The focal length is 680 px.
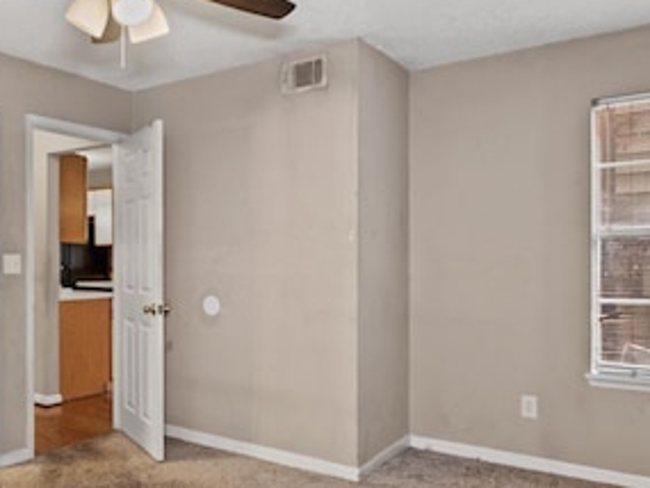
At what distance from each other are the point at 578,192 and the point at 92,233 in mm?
5272

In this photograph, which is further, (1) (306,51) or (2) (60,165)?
(2) (60,165)

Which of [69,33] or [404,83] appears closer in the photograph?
[69,33]

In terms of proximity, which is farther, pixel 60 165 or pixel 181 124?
pixel 60 165

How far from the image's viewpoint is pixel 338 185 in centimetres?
390

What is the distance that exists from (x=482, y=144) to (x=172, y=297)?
2172mm

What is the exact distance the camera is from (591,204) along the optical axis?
409cm

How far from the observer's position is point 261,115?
4.16 meters

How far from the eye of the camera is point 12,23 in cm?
322

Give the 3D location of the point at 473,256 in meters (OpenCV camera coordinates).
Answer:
(0.85, 0.08, 4.39)

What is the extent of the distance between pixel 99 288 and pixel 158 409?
2402mm

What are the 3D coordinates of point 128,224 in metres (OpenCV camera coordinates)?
(-1.31, -0.13, 4.35)

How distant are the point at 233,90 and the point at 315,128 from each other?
66 cm

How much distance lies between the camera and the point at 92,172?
7703mm

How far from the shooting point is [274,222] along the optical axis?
162 inches

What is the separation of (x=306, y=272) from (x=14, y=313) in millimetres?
1731

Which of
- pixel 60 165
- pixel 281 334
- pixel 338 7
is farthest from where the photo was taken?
pixel 60 165

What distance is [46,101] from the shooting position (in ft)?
12.8

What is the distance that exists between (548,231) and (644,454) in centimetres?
126

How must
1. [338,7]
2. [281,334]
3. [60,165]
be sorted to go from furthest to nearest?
[60,165]
[281,334]
[338,7]

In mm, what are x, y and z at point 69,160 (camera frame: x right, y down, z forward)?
(-2153, -708, 5431)

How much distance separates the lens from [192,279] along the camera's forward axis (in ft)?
14.5

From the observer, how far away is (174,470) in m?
3.75
